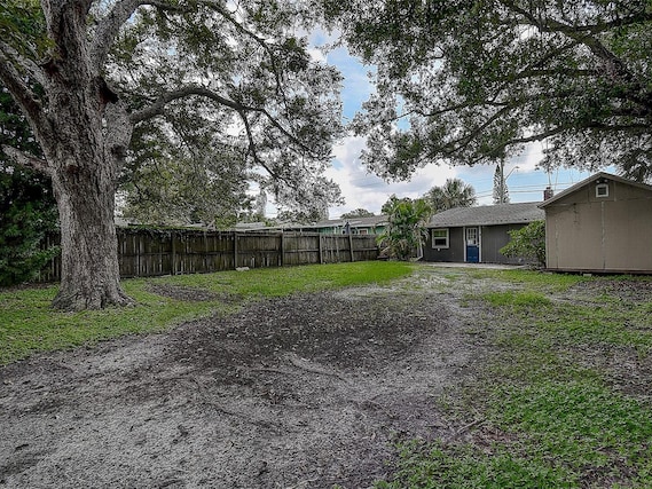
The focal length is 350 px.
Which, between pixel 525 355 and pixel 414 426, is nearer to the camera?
pixel 414 426

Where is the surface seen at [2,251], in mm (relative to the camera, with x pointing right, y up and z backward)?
(-7441, -158, -8319)

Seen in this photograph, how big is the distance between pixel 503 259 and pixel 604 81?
12.0 m

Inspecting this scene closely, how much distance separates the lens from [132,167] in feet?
40.1

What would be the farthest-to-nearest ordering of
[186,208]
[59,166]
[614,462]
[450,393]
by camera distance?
[186,208] → [59,166] → [450,393] → [614,462]

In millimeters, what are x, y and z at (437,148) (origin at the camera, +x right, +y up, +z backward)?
(3011, 2599, -9433)

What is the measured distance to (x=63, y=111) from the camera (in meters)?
6.07

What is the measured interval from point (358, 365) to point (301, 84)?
8.14 m

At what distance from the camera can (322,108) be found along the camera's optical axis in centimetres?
968

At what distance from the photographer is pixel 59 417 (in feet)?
8.72

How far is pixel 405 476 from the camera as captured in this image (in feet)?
6.15

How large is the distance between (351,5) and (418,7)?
1.57m

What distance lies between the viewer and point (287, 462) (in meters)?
2.07

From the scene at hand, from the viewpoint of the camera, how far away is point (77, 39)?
19.3 ft

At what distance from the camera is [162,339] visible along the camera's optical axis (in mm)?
4650

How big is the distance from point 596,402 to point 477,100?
513 centimetres

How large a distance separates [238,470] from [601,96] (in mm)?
7364

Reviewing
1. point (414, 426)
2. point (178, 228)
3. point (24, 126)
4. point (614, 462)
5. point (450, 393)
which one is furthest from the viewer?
point (178, 228)

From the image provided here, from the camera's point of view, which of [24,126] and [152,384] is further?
[24,126]

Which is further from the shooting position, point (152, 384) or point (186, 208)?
point (186, 208)

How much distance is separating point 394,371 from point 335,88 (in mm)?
8096

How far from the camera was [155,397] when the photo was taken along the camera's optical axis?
2937mm

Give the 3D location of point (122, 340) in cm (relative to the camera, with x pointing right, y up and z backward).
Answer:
(-261, -123, -459)
